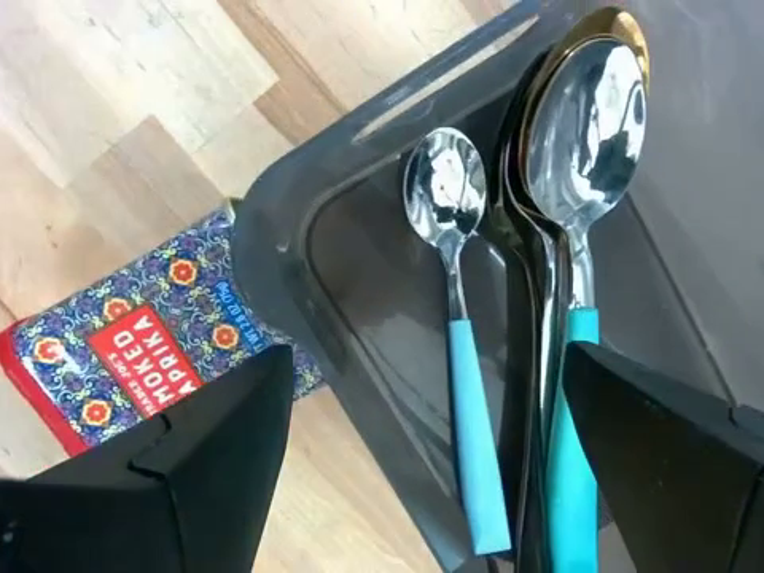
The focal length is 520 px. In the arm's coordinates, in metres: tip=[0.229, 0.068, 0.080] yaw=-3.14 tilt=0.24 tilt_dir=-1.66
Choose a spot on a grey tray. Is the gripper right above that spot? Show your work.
Grey tray: pixel (347, 144)
Where the gripper would land: (414, 301)
Gap right in the image ≈ -0.026 m
Gap up in the image ≈ 0.058 m
Image right, in the arm's axes = (cos(yaw), sin(yaw)) = (cos(-3.14), sin(-3.14)) = (-1.000, -0.002)
Image up, in the arm's axes = (-sin(yaw), cos(yaw)) = (0.002, -1.000)
Move = gap right × image right + gap up × image up = -0.026 × (-1.000, -0.002) + 0.058 × (0.002, -1.000) = (0.026, -0.058) m
Goal = tip + move = (0.229, 0.068) + (0.026, -0.058) = (0.255, 0.010) m
Length of the move = √(0.026² + (-0.058)²) = 0.064 m
Lined up (within 0.02 m)? 0.064 ≥ 0.02, so no
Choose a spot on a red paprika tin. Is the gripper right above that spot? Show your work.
Red paprika tin: pixel (140, 358)
Where the gripper would land: (414, 301)
Gap right in the image ≈ -0.092 m
Gap up in the image ≈ -0.014 m
Image right, in the arm's axes = (cos(yaw), sin(yaw)) = (cos(-3.14), sin(-3.14)) = (-1.000, -0.002)
Image up, in the arm's axes = (-sin(yaw), cos(yaw)) = (0.002, -1.000)
Move = gap right × image right + gap up × image up = -0.092 × (-1.000, -0.002) + (-0.014) × (0.002, -1.000) = (0.092, 0.014) m
Goal = tip + move = (0.229, 0.068) + (0.092, 0.014) = (0.321, 0.082) m
Length of the move = √(0.092² + 0.014²) = 0.093 m
Lined up (within 0.02 m)? 0.093 ≥ 0.02, so no
